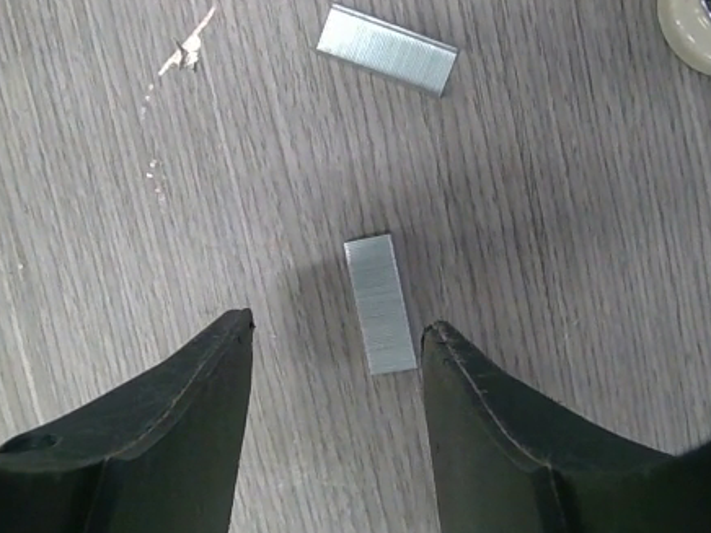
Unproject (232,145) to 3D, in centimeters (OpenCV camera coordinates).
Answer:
(-3.3, -3.3, 17.2)

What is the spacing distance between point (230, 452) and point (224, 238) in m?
0.070

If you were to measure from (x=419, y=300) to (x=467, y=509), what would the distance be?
82mm

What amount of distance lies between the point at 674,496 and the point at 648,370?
13.4 centimetres

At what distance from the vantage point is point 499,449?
0.244 ft

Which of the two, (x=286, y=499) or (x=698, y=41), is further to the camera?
(x=286, y=499)

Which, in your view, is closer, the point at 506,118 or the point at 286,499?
the point at 506,118

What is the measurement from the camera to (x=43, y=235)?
0.184 m

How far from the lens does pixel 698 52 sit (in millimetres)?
146

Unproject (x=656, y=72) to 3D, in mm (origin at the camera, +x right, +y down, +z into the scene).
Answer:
(73, -47, 154)

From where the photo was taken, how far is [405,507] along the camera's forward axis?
7.07 inches

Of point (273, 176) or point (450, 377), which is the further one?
point (273, 176)

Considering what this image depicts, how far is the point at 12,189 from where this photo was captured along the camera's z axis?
0.602ft

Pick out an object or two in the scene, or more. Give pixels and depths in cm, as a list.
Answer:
- staples (380, 303): 16.9 cm
- wood-grain counter (589, 235): 16.2 cm

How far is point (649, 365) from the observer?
0.164m

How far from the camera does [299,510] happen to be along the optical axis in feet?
0.605

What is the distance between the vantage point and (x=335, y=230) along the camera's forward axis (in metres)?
0.171

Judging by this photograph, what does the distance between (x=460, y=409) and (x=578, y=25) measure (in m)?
0.106
